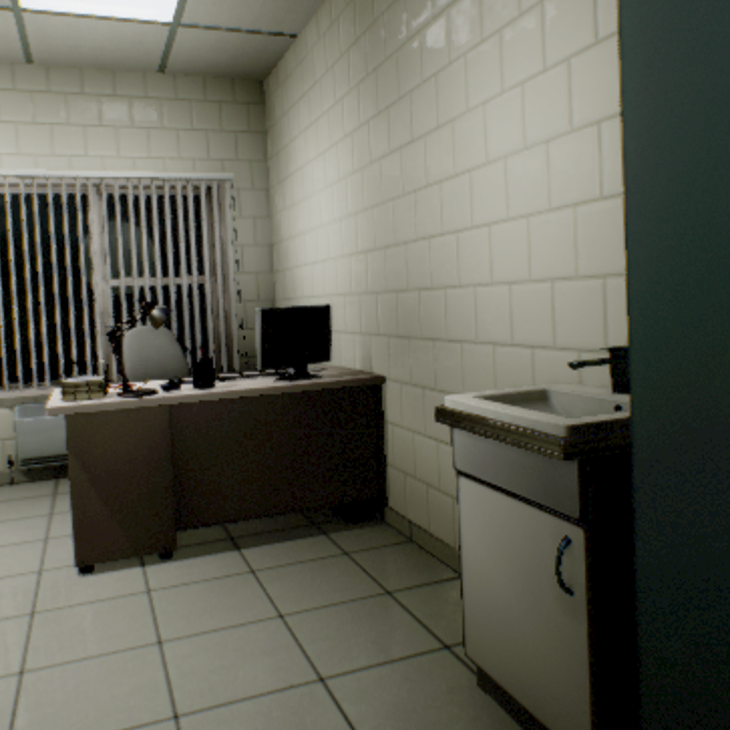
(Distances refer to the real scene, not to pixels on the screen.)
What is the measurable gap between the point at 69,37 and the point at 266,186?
1925 millimetres

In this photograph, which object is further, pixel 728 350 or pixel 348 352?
pixel 348 352

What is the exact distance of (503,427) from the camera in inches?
71.4

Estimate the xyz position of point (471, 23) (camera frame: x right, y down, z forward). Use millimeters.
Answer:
(441, -1443, 2665)

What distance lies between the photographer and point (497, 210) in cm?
263

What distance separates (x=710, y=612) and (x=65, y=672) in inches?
89.0

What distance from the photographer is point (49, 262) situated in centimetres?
509

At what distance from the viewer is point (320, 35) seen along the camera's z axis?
421cm

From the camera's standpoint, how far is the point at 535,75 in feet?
7.68

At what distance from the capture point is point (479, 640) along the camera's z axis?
2.16 metres

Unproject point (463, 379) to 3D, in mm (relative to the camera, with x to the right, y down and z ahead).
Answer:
(437, 55, 2981)

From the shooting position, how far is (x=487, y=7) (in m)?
2.56

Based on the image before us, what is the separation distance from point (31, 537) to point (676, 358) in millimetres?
3854

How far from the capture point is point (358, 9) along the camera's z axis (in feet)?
11.9

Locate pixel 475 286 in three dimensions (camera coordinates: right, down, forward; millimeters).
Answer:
(470, -348, 2823)

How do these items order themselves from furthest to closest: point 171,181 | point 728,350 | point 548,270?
point 171,181
point 548,270
point 728,350

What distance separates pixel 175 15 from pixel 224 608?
373 cm

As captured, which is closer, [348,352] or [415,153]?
[415,153]

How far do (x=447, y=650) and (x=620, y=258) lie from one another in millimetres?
1536

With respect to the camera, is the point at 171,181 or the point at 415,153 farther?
the point at 171,181

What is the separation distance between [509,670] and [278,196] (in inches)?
168

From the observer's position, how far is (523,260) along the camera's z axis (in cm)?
251

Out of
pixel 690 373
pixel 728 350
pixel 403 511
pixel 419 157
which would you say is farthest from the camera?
pixel 403 511
